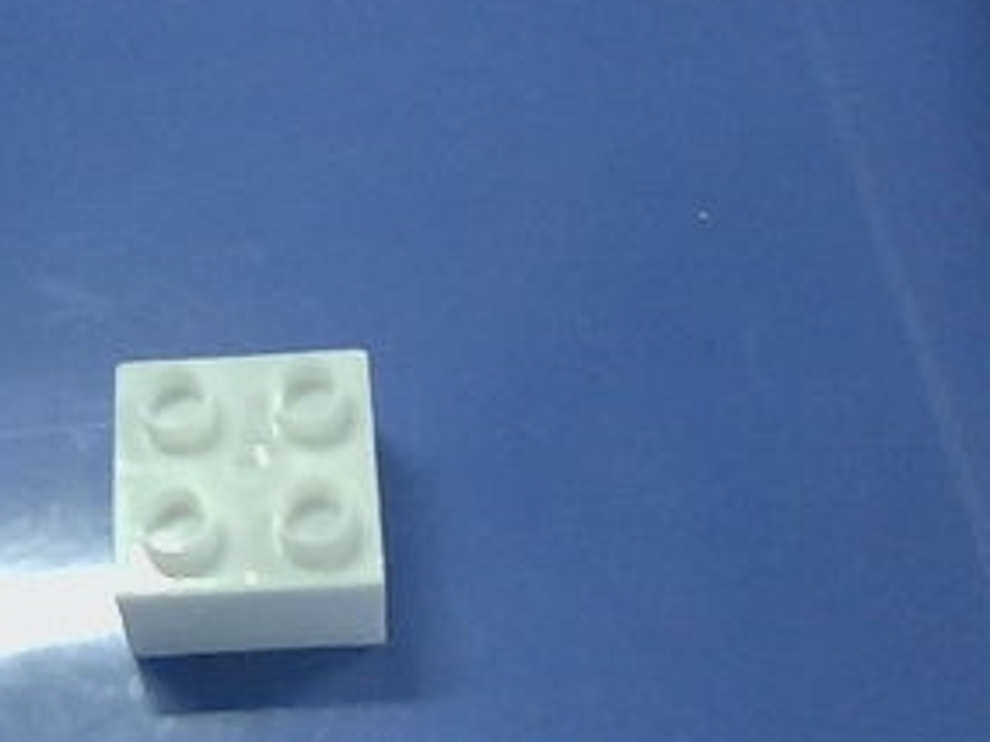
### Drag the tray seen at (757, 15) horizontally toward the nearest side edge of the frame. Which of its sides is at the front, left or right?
right

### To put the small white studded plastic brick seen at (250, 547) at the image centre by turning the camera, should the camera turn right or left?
left

